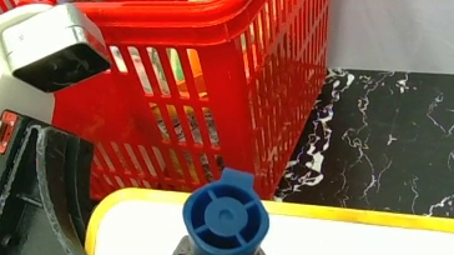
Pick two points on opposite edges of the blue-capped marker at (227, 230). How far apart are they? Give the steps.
Actual span: about 1.5 cm
Edge pixels: (190, 240), (269, 219)
Apparent span = sqrt((269 - 190)^2 + (240 - 219)^2) = 82 px
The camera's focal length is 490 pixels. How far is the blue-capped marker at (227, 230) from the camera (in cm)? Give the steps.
Depth = focal length * actual span / apparent span = 490 * 1.5 / 82 = 9.0 cm
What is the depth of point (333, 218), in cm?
19.5
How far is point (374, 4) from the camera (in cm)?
55.8
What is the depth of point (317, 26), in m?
0.50
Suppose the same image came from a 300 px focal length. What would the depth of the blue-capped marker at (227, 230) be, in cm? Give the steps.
Depth = focal length * actual span / apparent span = 300 * 1.5 / 82 = 5.5 cm
